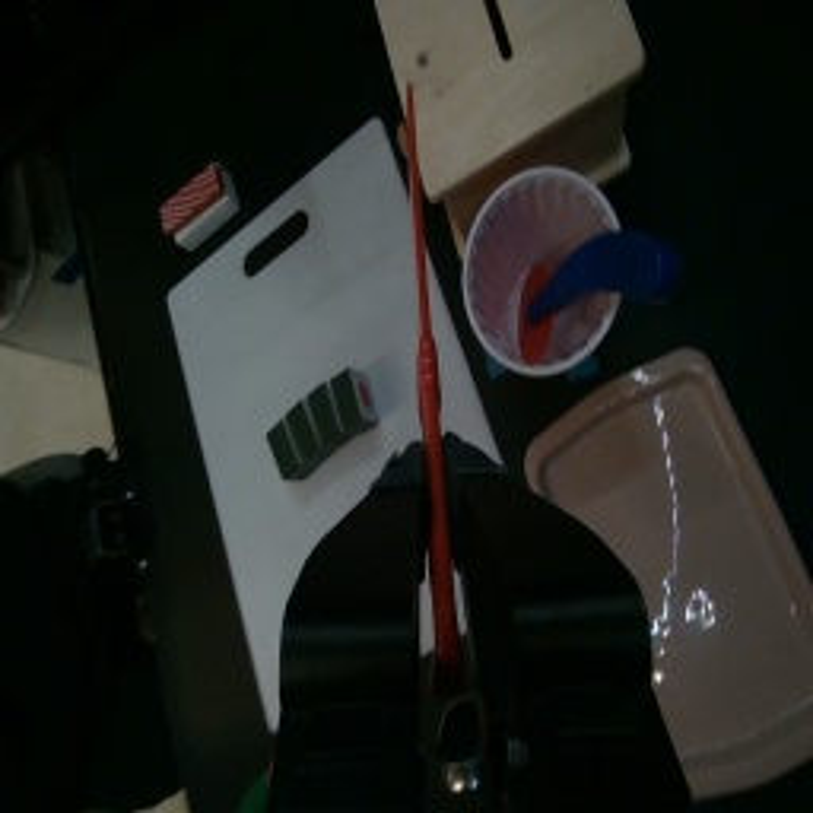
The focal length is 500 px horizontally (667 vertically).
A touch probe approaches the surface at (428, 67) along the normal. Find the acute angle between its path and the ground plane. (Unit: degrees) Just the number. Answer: 88
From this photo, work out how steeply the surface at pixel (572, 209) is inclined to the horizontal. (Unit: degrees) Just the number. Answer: 81
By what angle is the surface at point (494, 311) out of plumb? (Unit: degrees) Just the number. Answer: 16
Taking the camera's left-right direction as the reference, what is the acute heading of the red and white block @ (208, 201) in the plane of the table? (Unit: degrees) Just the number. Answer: 24
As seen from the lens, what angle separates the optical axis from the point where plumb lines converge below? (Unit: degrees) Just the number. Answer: 20
